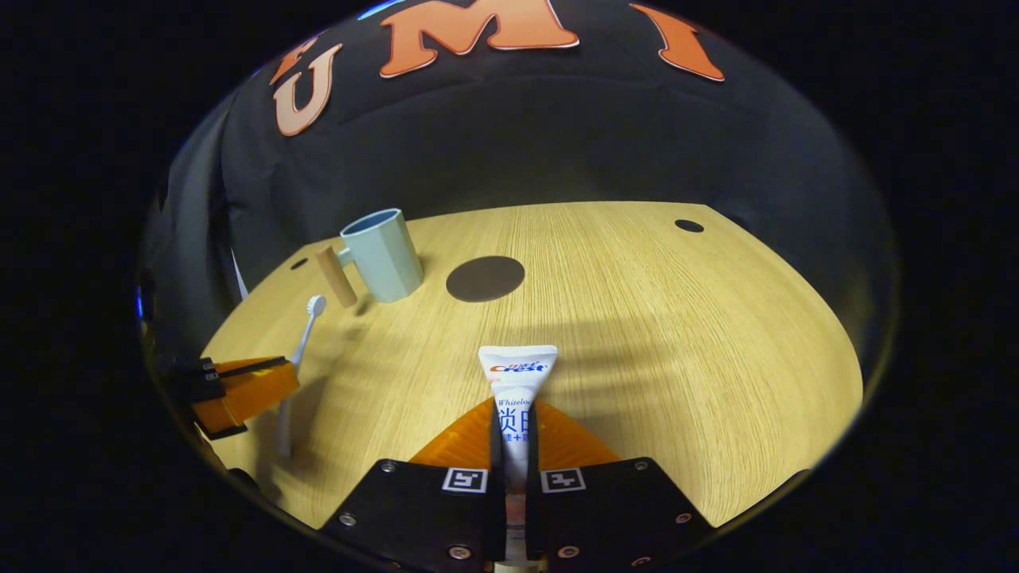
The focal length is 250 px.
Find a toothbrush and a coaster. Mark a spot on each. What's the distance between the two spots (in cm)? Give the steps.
Toothbrush: pixel (315, 307), depth ≈ 17.2 cm
Coaster: pixel (485, 278), depth ≈ 28.5 cm
Gap across the image ≈ 14.4 cm
Depth gap = 28.5 - 17.2 = 11.3 cm
Straight-line distance = sqrt(gap across the image^2 + depth gap^2) = sqrt(14.4^2 + 11.3^2) = 18.3 cm
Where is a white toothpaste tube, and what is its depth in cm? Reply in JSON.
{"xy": [517, 374], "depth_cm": 14.9}
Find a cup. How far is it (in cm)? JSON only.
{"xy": [383, 256], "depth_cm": 23.8}
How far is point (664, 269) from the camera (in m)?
0.256
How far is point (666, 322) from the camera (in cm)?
19.6
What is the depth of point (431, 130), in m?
0.345
